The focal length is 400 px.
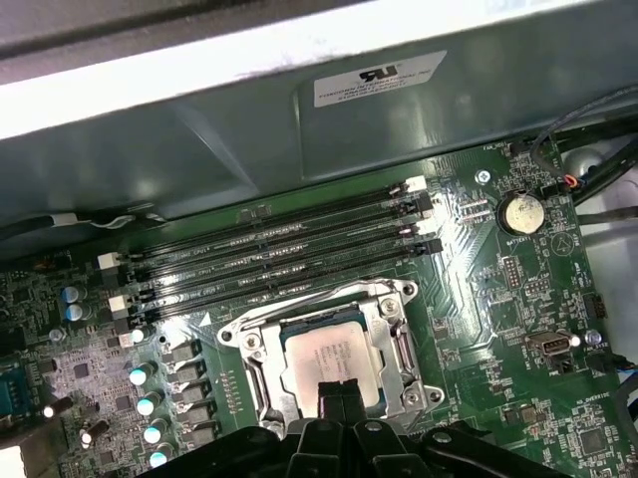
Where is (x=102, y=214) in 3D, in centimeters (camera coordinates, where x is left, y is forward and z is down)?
(9.2, 16.8, -1.2)

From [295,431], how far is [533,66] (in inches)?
4.92

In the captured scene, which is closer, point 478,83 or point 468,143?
point 478,83

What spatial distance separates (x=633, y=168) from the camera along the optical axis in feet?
0.736

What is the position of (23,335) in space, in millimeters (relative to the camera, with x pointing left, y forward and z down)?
(146, 194, 46)

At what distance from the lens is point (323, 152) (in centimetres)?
15.0

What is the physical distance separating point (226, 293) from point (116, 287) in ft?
0.165

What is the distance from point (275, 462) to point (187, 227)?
0.419ft

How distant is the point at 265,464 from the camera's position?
101 millimetres

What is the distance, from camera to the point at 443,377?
20.0 centimetres

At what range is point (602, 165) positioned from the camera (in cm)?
21.4

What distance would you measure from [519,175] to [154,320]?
200mm

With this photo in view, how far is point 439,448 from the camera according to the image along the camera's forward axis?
104mm

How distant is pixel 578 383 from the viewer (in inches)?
7.96

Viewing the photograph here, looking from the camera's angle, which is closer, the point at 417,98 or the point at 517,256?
the point at 417,98

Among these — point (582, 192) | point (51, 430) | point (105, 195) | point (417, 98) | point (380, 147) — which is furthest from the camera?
point (582, 192)

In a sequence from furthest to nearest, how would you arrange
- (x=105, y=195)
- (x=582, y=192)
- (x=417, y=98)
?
(x=582, y=192) → (x=105, y=195) → (x=417, y=98)

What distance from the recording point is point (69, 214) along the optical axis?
6.12 inches

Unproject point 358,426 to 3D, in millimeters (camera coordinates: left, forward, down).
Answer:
(-12, 113, 53)

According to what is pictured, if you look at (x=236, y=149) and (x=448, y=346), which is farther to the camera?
(x=448, y=346)

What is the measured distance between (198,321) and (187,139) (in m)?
0.118

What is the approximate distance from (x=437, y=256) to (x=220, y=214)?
0.366 feet

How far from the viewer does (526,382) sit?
0.661 ft
